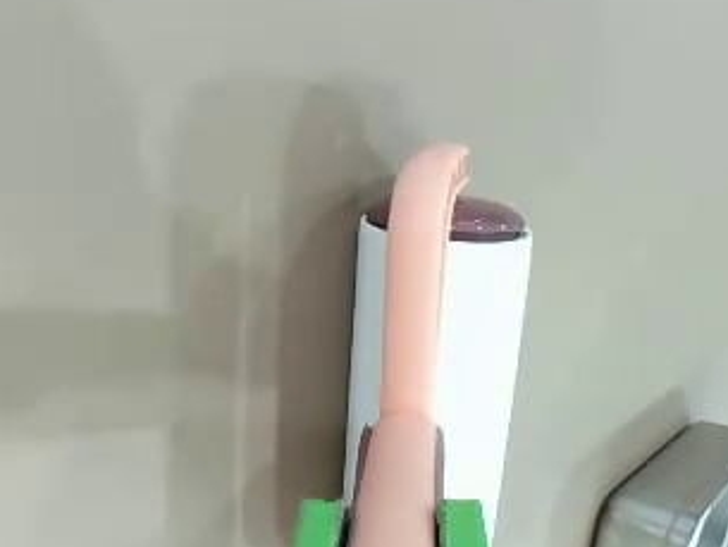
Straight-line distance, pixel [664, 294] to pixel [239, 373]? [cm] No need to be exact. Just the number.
30
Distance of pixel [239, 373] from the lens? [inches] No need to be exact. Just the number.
8
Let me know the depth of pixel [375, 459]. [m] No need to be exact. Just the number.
0.16
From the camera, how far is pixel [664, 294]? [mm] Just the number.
440
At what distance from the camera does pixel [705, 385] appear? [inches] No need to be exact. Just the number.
22
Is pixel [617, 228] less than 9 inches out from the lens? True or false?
false
